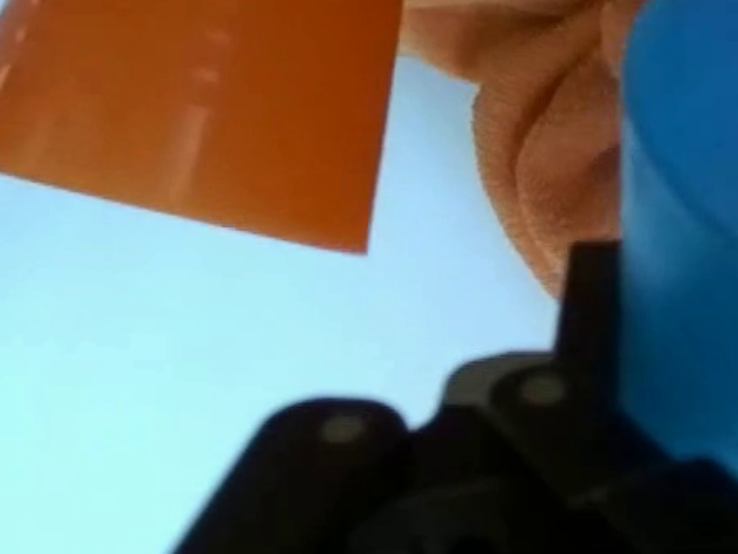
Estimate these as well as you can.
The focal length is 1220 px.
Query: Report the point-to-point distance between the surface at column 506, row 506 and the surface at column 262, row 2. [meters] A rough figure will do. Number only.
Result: 0.12
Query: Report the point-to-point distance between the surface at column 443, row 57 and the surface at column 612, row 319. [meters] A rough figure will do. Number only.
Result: 0.24
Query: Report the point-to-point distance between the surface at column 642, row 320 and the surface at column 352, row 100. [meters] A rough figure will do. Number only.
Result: 0.11
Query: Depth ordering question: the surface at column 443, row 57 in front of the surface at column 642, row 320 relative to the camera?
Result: No
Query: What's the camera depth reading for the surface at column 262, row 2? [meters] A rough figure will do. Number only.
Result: 0.21
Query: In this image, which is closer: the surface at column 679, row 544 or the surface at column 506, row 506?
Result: surface at column 679, row 544
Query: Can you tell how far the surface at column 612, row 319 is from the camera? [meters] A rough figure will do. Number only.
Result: 0.14
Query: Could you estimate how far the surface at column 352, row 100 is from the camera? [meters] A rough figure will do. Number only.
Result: 0.23
